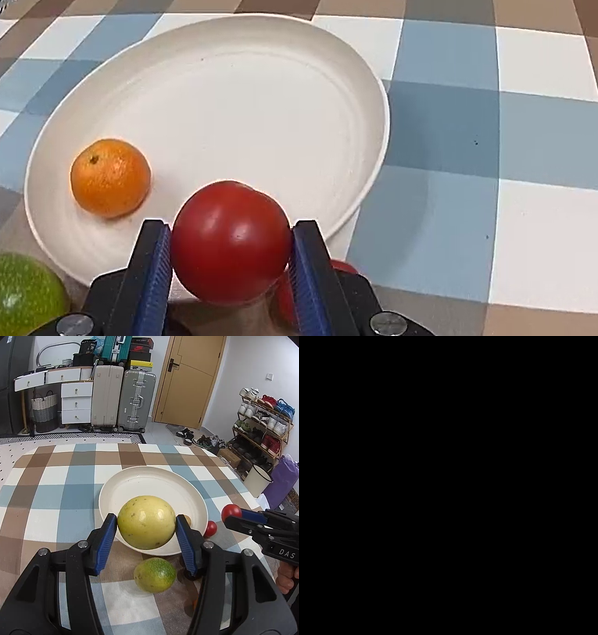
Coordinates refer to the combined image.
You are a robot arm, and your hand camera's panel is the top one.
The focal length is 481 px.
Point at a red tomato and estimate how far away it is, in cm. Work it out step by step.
Position in the image: (231, 240)
Opposite edges: (201, 301), (256, 190)
Apparent size = sqrt((256 - 201)**2 + (301 - 190)**2) = 124 px
Physical size ~ 3.3 cm
Distance = focal length * physical size / apparent size = 481 * 3.3 / 124 = 12.8 cm
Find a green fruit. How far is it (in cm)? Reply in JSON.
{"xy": [15, 299], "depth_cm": 19.5}
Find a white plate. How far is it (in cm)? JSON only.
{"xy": [284, 79], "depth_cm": 31.8}
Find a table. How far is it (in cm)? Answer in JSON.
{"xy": [558, 126], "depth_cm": 23.7}
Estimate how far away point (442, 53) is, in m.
0.31
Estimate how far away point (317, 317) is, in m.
0.08
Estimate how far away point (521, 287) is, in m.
0.18
